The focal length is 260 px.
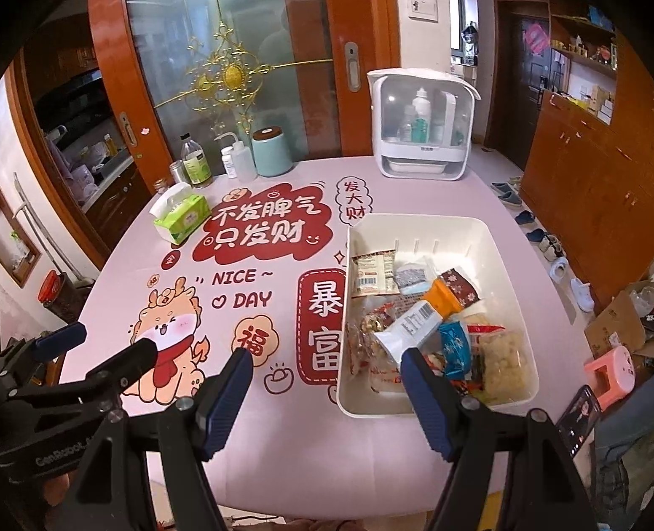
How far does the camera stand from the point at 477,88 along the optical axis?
85.13 inches

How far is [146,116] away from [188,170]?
0.29 meters

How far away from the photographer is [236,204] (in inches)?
26.23

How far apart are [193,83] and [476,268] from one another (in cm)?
93.5

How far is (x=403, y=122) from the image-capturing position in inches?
21.92

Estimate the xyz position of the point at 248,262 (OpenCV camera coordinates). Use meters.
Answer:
(-0.158, -0.006, 0.507)

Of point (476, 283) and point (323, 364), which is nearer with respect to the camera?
point (323, 364)

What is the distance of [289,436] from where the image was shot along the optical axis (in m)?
0.28

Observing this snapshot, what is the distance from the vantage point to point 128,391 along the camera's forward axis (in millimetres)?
327

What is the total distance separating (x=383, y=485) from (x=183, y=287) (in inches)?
19.90

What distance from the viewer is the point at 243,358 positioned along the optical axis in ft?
0.35

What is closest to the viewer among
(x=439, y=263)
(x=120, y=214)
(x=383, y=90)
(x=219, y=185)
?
(x=439, y=263)

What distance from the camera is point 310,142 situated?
812mm

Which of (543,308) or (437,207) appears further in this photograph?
(437,207)

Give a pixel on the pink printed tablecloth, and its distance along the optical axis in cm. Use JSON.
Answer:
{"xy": [284, 415], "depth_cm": 30.6}

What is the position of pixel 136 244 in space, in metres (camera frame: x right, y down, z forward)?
(-0.570, -0.074, 0.619)

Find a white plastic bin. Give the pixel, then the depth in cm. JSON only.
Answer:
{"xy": [506, 285], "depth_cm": 31.5}

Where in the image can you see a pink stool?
(608,373)

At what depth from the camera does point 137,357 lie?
0.10 meters

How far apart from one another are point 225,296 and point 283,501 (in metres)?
0.36
